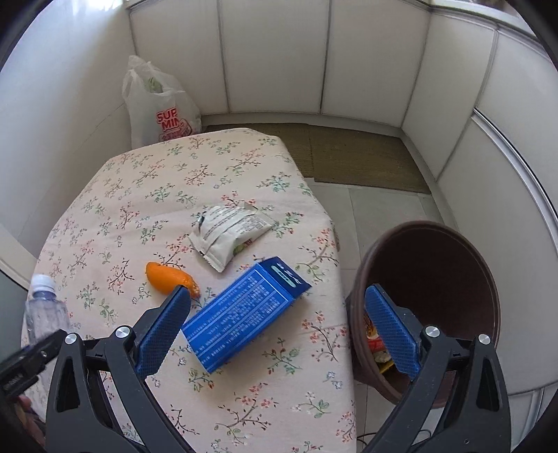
Give the pixel coordinates of the crumpled white wrapper.
(230, 230)

Find a blue carton. Give the pixel, then the depth in cm.
(244, 314), 19 centimetres

Which one is more in the foreground, the mat at (349, 156) or the surface at (384, 262)? Answer in a sentence.
It looks like the surface at (384, 262) is nearer.

Guess how far the surface at (236, 294) is from the lens. Roughly is fine. Tell me briefly.
Maybe 20 centimetres.

What's the camera depth reading for the surface at (191, 178)? Roughly is fine. Answer in a sentence.
It's 35 centimetres away.

Along the viewing direction, how far away is the white plastic shopping bag? Roughly is fine. Answer in a sentence.
I'd say 62 centimetres.

